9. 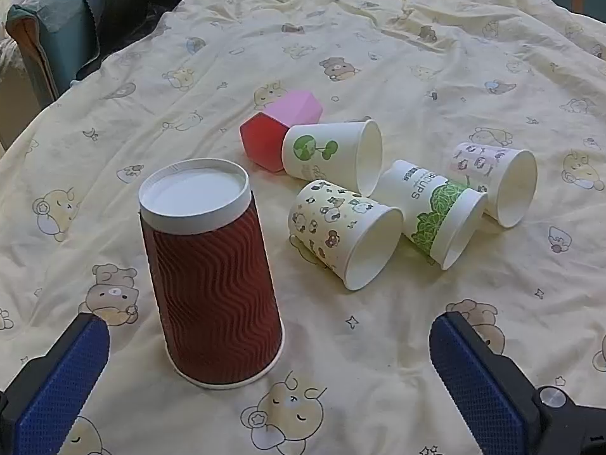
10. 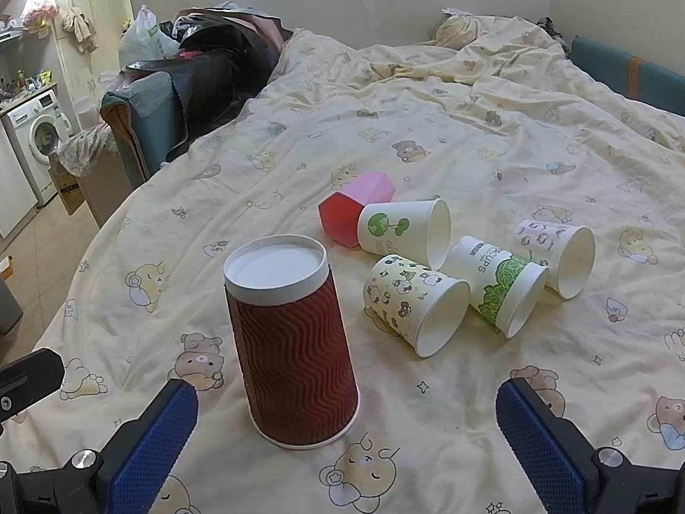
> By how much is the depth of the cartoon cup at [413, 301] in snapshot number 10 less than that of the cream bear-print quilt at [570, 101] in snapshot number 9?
0.178 m
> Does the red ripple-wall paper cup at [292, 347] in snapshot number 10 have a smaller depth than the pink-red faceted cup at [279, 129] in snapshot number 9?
yes
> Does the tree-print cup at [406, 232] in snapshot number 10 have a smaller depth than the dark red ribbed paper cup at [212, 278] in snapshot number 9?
no
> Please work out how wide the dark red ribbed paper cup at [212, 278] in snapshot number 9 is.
0.064 m
